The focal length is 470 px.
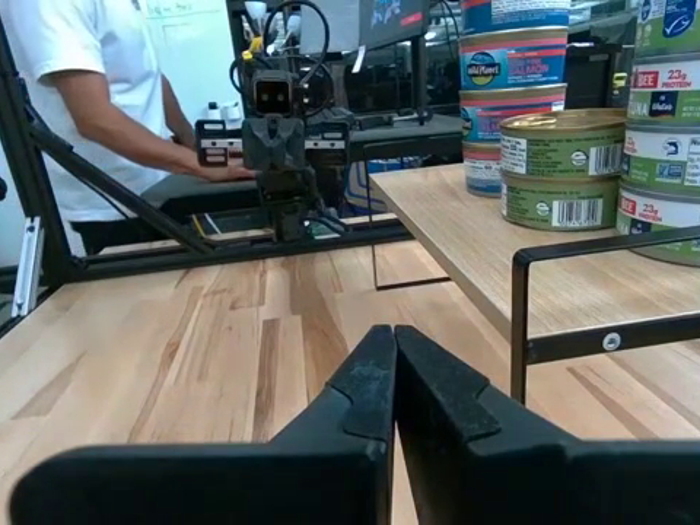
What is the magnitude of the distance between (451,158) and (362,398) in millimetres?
1099

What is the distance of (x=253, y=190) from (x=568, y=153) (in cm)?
86.5

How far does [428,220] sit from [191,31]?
345.2cm

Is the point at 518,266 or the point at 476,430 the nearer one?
the point at 476,430

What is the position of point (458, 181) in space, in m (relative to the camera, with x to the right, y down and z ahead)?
(0.106, -0.079, 0.459)

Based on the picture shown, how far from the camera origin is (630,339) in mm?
180

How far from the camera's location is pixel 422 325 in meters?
0.50

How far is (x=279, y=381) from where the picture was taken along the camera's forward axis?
0.43 m

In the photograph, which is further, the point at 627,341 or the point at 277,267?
the point at 277,267

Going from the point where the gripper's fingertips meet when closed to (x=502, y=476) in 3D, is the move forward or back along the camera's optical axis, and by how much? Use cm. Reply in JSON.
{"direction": "back", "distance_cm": 6.1}

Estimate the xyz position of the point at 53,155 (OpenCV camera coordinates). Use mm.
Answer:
(-417, -150, 663)

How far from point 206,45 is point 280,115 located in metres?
3.12

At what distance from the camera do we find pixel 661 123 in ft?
0.72

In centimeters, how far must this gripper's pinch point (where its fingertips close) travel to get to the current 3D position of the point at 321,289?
51.3

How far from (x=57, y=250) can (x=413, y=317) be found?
0.55 meters

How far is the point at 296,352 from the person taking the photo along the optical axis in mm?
475

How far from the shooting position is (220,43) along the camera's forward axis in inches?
128.10

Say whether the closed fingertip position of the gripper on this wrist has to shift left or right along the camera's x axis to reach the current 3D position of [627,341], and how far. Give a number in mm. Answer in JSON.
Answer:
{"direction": "right", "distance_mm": 95}

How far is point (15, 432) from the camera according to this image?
390mm

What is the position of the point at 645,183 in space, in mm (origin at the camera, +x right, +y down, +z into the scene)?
(146, -39, 230)

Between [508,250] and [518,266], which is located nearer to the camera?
[518,266]

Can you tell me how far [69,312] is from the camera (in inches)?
24.44

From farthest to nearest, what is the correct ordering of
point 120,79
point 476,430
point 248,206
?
point 248,206 → point 120,79 → point 476,430

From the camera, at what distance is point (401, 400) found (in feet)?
0.29

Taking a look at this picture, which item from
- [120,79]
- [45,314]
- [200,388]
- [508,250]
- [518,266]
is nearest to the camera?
[518,266]

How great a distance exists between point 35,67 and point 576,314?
2.996ft

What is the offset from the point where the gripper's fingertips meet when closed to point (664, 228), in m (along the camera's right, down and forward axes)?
(0.141, -0.035, 0.117)
